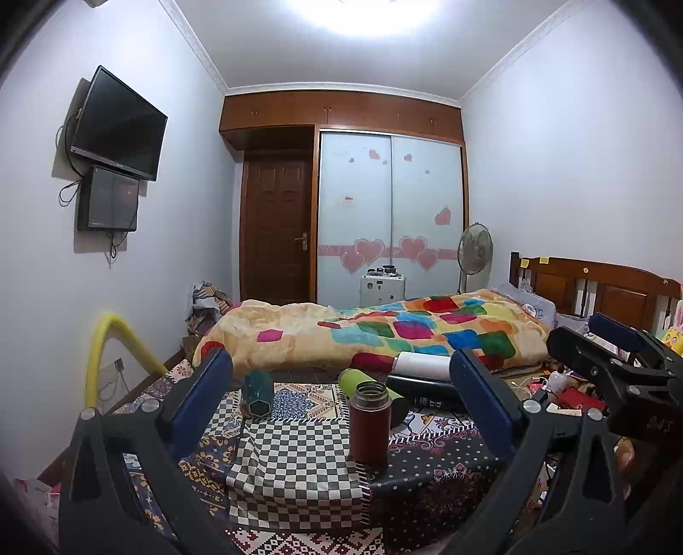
**Question:** Which of the surface at (429, 395) and the surface at (403, 183) is at the front, depth-wise?
**Answer:** the surface at (429, 395)

**Question:** Which of the surface at (497, 373) and the surface at (403, 74) is at the front, depth-wise?
**Answer:** the surface at (497, 373)

**Question:** Which of the surface at (527, 411) and the surface at (207, 273) is at the front, depth-wise?
**Answer:** the surface at (527, 411)

**Question:** Compute the depth of the surface at (354, 82) in camera coordinates.
**Answer:** 216 cm

